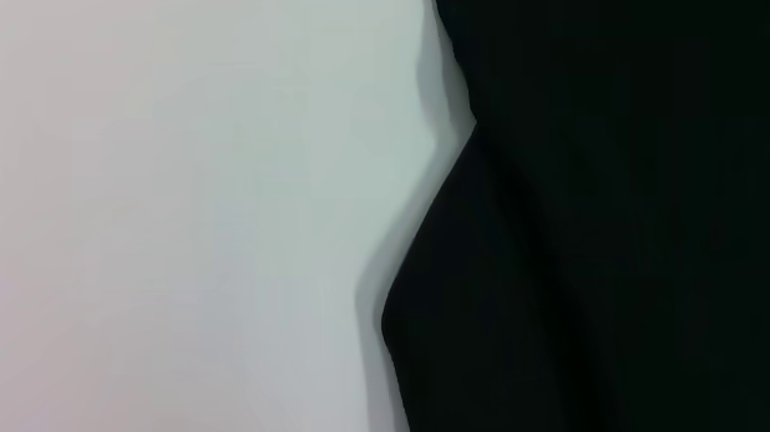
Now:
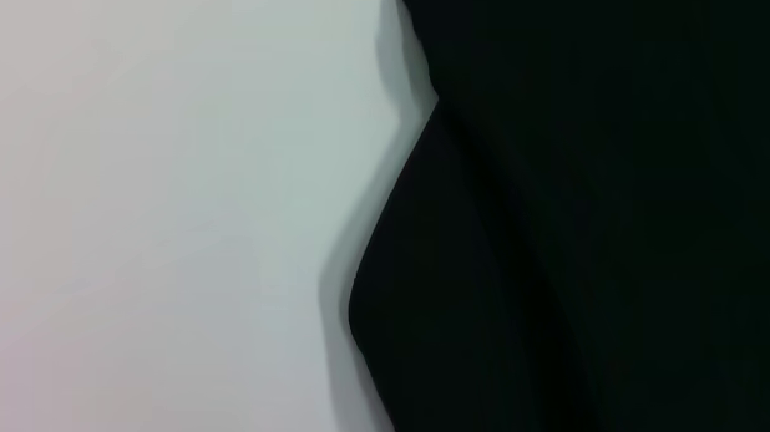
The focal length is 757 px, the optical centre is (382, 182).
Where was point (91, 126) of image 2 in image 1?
[144, 133]
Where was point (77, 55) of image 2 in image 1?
[133, 64]
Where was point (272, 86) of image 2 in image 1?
[316, 103]
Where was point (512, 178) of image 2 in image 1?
[545, 204]
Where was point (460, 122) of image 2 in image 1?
[496, 147]
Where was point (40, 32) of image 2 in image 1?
[98, 40]
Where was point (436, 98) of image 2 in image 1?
[474, 123]
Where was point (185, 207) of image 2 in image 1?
[230, 215]
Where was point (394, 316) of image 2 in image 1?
[427, 333]
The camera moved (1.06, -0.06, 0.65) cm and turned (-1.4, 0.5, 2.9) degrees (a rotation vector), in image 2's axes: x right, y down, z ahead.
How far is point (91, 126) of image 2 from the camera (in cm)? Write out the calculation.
In image 1: (144, 133)
Lens distortion: small
With the camera's turn undone = (144, 133) rotated by (1.4, -0.5, -2.9) degrees = (134, 127)
Shift in x = 134 − 91 = 43 px
Pixels from centre = 134 − 382 = -248 px
Depth = (focal length × move right − pixels from centre × move ahead) ÷ shift = (757 × 1.06 − (-248) × 0.65) ÷ 43 = (802.42 − (-161.2)) ÷ 43 = 963.62 ÷ 43 = 22.4 cm
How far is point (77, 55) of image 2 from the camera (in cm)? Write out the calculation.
In image 1: (133, 64)
Lens distortion: small
With the camera's turn undone = (133, 64) rotated by (1.4, -0.5, -2.9) degrees = (118, 58)
Shift in x = 118 − 77 = 41 px
Pixels from centre = 118 − 382 = -264 px
Depth = (focal length × move right − pixels from centre × move ahead) ÷ shift = (757 × 1.06 − (-264) × 0.65) ÷ 41 = (802.42 − (-171.6)) ÷ 41 = 974.02 ÷ 41 = 23.8 cm
